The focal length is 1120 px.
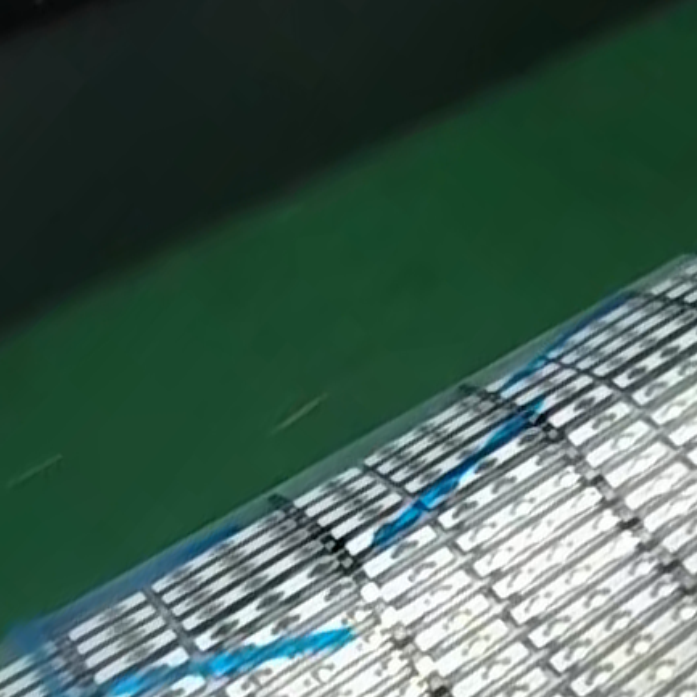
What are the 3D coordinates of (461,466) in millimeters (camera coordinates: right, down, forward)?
(28, 29, 284)

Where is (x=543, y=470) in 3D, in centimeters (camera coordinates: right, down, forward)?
(4.7, 2.9, 28.2)

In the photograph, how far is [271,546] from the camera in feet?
0.899

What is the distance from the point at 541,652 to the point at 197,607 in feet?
0.255

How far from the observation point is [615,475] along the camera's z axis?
28.3 centimetres

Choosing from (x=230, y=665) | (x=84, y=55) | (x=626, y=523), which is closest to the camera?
(x=230, y=665)

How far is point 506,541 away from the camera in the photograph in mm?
272

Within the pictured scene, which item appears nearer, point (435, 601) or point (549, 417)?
point (435, 601)

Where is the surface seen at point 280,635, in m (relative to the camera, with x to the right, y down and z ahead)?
(-0.015, 0.063, 0.255)

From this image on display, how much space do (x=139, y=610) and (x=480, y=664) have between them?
0.260ft

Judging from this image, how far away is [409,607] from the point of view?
0.261 m

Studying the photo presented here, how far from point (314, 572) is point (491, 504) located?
0.046 meters

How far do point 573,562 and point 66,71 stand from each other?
0.401 m

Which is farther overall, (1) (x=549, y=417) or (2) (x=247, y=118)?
(2) (x=247, y=118)

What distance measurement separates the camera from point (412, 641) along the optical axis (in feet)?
0.842

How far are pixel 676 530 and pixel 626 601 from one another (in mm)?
23

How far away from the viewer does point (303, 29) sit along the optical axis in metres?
0.560

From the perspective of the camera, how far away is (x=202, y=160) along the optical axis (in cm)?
58.3

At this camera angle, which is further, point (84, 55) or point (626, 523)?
point (84, 55)

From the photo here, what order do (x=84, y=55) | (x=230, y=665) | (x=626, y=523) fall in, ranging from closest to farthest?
(x=230, y=665)
(x=626, y=523)
(x=84, y=55)

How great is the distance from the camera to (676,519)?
278 millimetres

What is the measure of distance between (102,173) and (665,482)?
0.383 meters

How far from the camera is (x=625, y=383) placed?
299 mm
